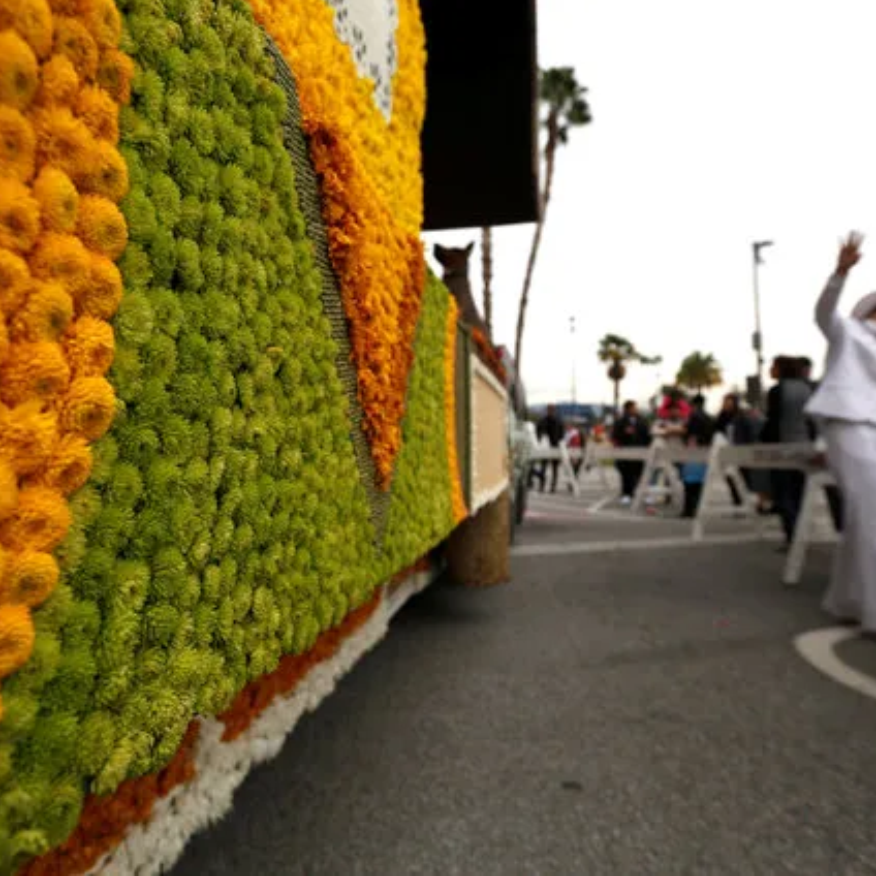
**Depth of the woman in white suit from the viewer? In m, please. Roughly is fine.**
It's about 4.0 m away.

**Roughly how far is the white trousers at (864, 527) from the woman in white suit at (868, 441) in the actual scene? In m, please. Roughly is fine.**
Around 0.4 m, point to point.

